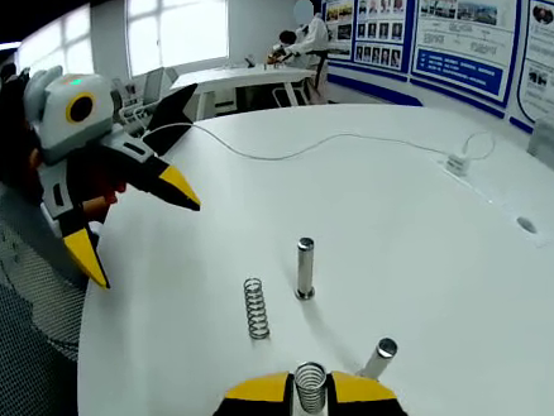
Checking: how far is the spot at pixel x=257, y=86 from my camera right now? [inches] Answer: 98.8 in
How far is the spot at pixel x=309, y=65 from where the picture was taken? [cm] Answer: 232.5 cm
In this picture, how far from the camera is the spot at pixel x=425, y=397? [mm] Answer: 128 mm
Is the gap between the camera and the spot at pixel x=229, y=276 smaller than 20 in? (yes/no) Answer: Yes
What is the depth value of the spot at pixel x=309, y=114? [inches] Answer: 28.2 in
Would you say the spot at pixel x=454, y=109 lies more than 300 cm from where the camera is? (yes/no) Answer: No
